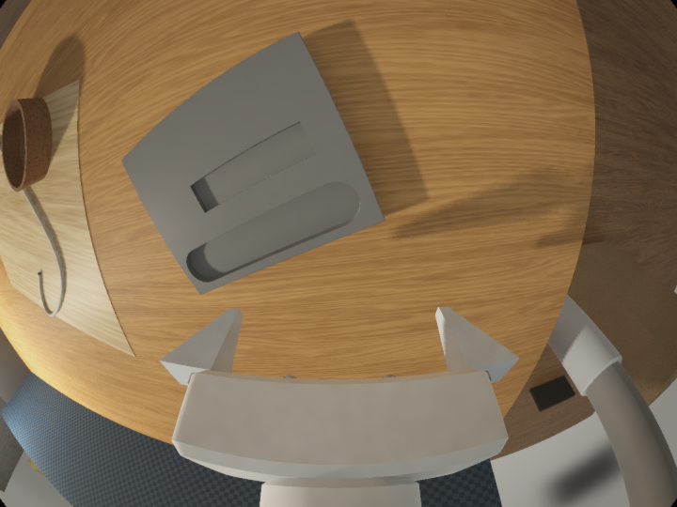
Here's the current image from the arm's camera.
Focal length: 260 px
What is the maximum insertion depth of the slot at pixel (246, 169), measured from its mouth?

0.4 cm

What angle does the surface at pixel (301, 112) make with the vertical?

90°

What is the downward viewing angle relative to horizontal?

63°

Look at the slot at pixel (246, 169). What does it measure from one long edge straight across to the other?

1.8 cm

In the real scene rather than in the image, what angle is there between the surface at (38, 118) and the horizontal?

87°

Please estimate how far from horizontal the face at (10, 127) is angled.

87°

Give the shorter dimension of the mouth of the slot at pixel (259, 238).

2.4 cm

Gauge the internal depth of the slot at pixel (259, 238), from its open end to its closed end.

0.6 cm

